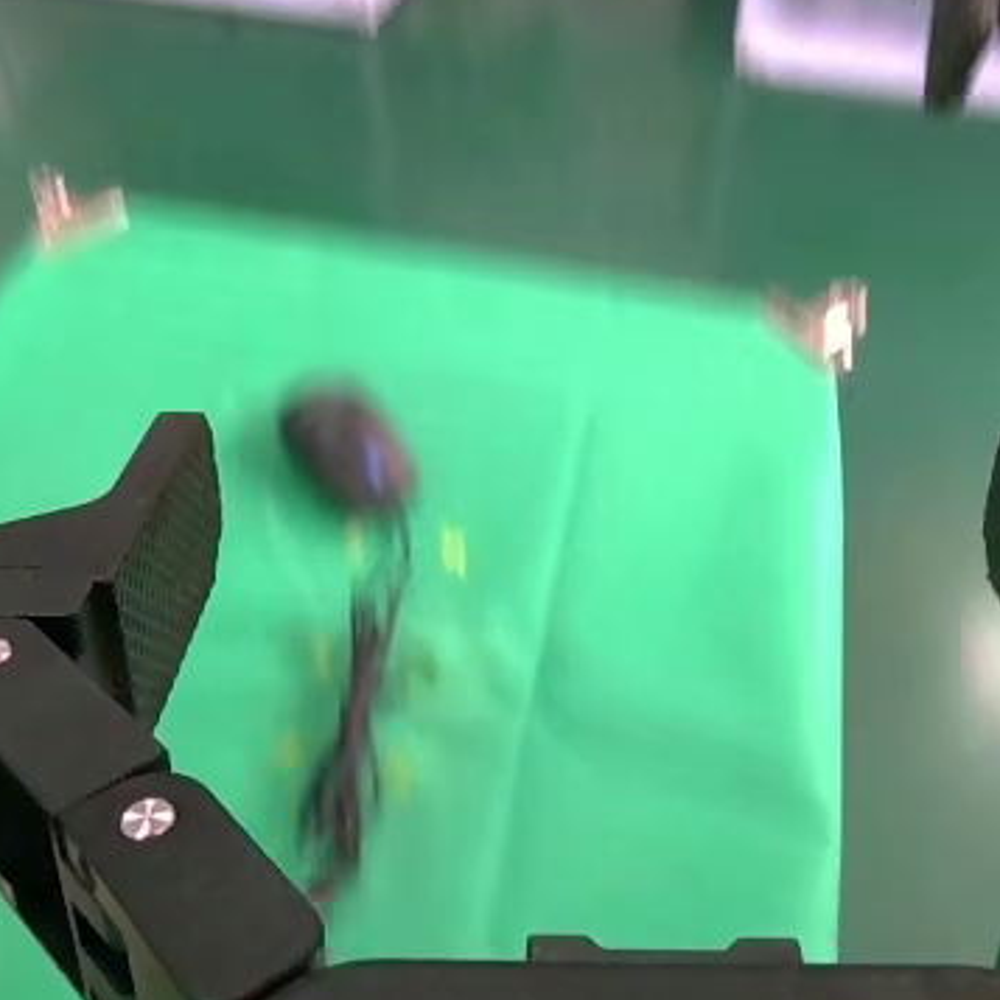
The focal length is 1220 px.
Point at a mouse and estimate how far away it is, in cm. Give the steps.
Position in the image: (340, 435)
Edges: (311, 481), (387, 418)
Apparent span = sqrt((387 - 311)^2 + (481 - 418)^2) = 99 px
True span: about 5.3 cm
Depth = focal length * true span / apparent span = 1220 * 5.3 / 99 = 65.3 cm
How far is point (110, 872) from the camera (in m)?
0.082
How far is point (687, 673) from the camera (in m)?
0.596
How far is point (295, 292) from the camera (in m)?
0.770
